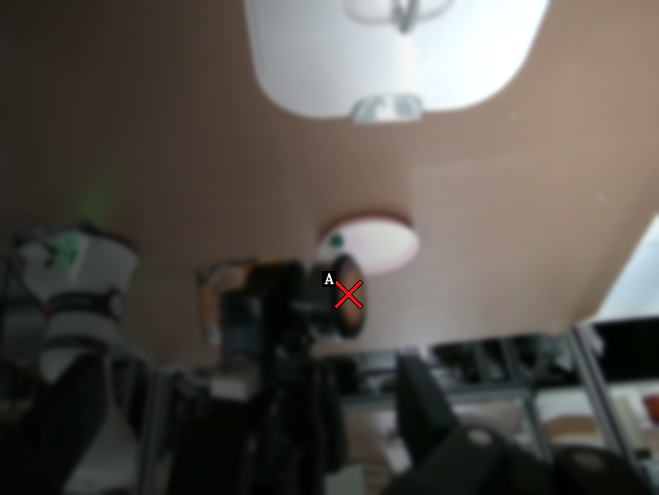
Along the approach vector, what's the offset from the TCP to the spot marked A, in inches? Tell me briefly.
Something like 4.8 inches.
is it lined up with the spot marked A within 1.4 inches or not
No.
